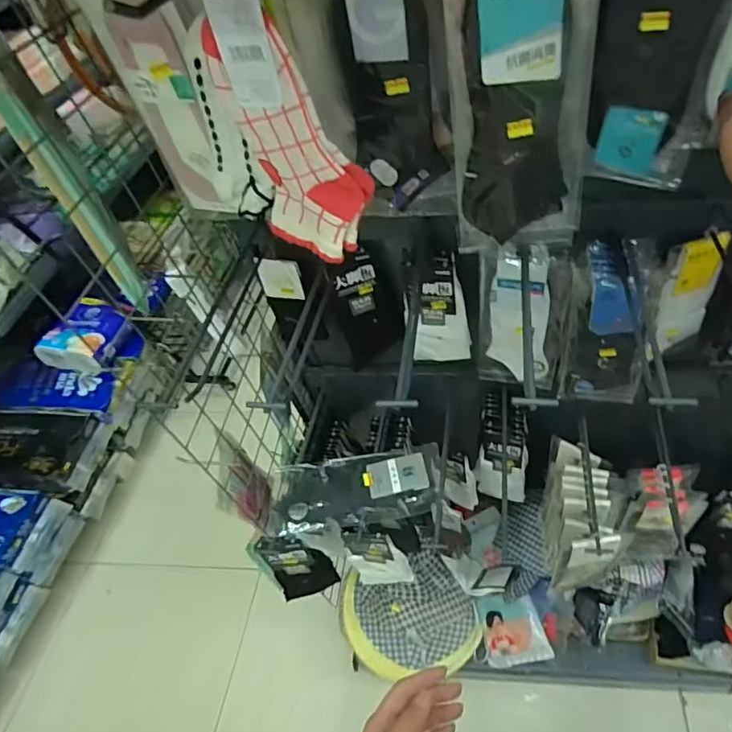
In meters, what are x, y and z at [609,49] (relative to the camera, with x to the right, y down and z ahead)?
(0.225, -0.288, 0.436)

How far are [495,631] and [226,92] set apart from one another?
128.6cm

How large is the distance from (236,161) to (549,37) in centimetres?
29.6

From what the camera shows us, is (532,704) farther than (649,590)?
Yes

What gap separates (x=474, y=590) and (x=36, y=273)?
1.884 meters

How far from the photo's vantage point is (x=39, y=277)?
2068mm

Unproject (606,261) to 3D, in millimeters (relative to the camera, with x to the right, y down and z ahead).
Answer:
(318, -136, 620)

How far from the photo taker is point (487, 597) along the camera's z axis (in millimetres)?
1261

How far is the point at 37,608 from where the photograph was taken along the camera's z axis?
1.738 meters

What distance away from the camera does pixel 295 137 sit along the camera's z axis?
0.444 meters

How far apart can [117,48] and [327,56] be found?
185 mm

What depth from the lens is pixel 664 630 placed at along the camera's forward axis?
3.680ft

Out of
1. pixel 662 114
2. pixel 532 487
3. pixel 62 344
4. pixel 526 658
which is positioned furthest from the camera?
pixel 62 344

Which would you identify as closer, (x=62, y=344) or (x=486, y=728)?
(x=486, y=728)

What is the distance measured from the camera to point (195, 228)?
2.607 ft

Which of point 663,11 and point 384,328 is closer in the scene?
point 663,11

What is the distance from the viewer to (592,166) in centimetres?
50.4

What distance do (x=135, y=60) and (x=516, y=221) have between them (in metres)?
0.382

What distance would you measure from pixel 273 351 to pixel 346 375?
0.156 metres

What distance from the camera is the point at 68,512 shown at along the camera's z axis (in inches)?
72.14

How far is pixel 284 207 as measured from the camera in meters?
0.509

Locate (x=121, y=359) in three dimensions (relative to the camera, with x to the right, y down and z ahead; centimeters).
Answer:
(-89.6, -2.2, 209.8)

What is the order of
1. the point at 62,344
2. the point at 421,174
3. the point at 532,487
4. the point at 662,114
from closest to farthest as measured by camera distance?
1. the point at 662,114
2. the point at 421,174
3. the point at 532,487
4. the point at 62,344
